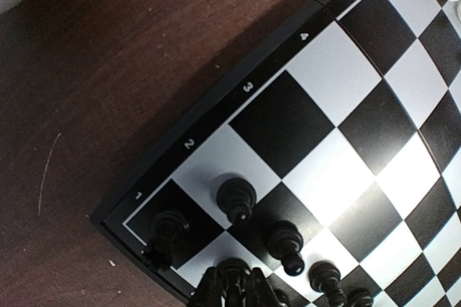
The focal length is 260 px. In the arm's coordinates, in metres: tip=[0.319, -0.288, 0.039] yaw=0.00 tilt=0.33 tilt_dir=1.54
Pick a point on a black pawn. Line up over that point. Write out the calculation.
Black pawn: at (324, 275)
Spot straight below the gripper: (234, 278)
Error right in the image ≈ 0.043 m
Error up in the image ≈ -0.008 m
Image right, in the arm's axes = (cos(yaw), sin(yaw)) = (cos(0.00), sin(0.00)) = (1.000, 0.000)
Image up, in the arm's axes = (-sin(yaw), cos(yaw)) = (0.000, 1.000)
Move = error right × image right + error up × image up = 0.043 × (1.000, 0.000) + (-0.008) × (0.000, 1.000) = (0.043, -0.008) m
New position = tip + move = (0.319, -0.288) + (0.043, -0.008) = (0.362, -0.296) m
Length of the move = √(0.043² + (-0.008)²) = 0.044 m
Lined up before moving (within 0.02 m)? 0.044 ≥ 0.02, so no
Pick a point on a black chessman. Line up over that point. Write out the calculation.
Black chessman: at (283, 241)
Spot straight below the gripper: (234, 278)
Error right in the image ≈ 0.021 m
Error up in the image ≈ 0.014 m
Image right, in the arm's axes = (cos(yaw), sin(yaw)) = (cos(0.00), sin(0.00)) = (1.000, 0.000)
Image up, in the arm's axes = (-sin(yaw), cos(yaw)) = (0.000, 1.000)
Move = error right × image right + error up × image up = 0.021 × (1.000, 0.000) + 0.014 × (0.000, 1.000) = (0.021, 0.014) m
New position = tip + move = (0.319, -0.288) + (0.021, 0.014) = (0.340, -0.274) m
Length of the move = √(0.021² + 0.014²) = 0.025 m
Lined up before moving (within 0.02 m)? 0.025 ≥ 0.02, so no
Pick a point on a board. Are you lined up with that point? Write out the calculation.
Board: at (340, 119)
Spot straight below the gripper: (234, 278)
Error right in the image ≈ 0.044 m
Error up in the image ≈ 0.064 m
Image right, in the arm's axes = (cos(yaw), sin(yaw)) = (cos(0.00), sin(0.00)) = (1.000, 0.000)
Image up, in the arm's axes = (-sin(yaw), cos(yaw)) = (0.000, 1.000)
Move = error right × image right + error up × image up = 0.044 × (1.000, 0.000) + 0.064 × (0.000, 1.000) = (0.044, 0.064) m
New position = tip + move = (0.319, -0.288) + (0.044, 0.064) = (0.363, -0.224) m
Length of the move = √(0.044² + 0.064²) = 0.078 m
Lined up (within 0.02 m)? 0.078 ≥ 0.02, so no
